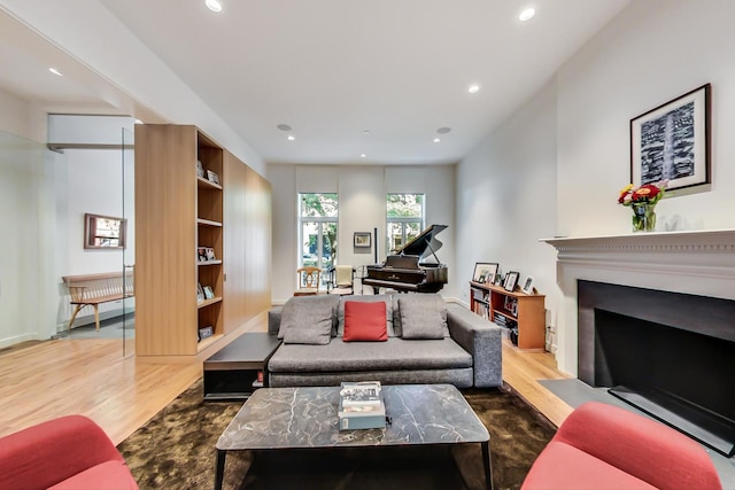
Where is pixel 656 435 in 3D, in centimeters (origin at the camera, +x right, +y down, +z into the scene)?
(118, 78, 114)

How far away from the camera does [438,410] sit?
1688mm

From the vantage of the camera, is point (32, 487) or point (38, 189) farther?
point (38, 189)

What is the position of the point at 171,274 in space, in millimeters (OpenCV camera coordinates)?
(-2265, 345, 3221)

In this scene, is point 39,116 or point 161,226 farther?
point 39,116

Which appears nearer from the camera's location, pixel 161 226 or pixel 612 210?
pixel 612 210

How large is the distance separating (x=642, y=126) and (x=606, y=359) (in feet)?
6.82

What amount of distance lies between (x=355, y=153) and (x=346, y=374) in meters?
4.73

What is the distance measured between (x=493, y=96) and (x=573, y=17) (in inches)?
51.0

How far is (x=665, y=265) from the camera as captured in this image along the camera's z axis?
2021 mm

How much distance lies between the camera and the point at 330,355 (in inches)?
97.1

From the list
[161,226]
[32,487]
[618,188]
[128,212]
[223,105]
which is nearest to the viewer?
[32,487]

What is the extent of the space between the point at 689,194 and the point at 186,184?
4.55 metres

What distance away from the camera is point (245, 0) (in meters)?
2.23

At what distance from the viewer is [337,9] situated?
2320mm

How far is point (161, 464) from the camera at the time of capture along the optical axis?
5.58 feet

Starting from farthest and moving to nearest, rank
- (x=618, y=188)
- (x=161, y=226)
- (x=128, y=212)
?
1. (x=128, y=212)
2. (x=161, y=226)
3. (x=618, y=188)

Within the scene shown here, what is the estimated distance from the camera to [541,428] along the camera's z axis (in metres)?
2.04

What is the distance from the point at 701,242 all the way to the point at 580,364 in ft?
5.24

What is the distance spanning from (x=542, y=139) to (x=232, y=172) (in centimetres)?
433

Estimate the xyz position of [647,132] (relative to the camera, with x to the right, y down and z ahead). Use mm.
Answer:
(2205, -887, 2195)

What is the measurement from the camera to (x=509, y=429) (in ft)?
6.63

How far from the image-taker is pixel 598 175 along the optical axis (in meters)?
2.64
